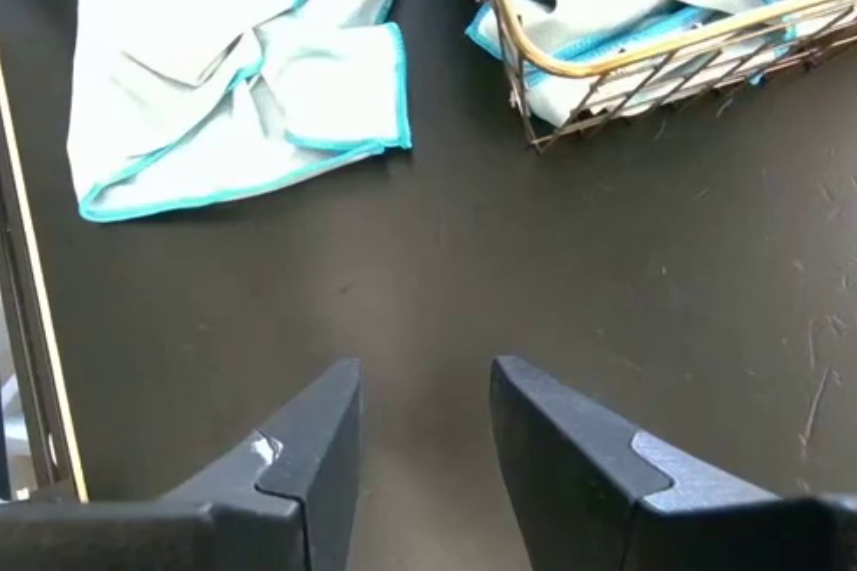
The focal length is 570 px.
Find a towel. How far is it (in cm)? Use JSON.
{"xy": [239, 76], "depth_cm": 30.5}
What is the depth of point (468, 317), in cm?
29.9
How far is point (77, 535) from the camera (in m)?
0.034
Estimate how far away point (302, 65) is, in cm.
30.8
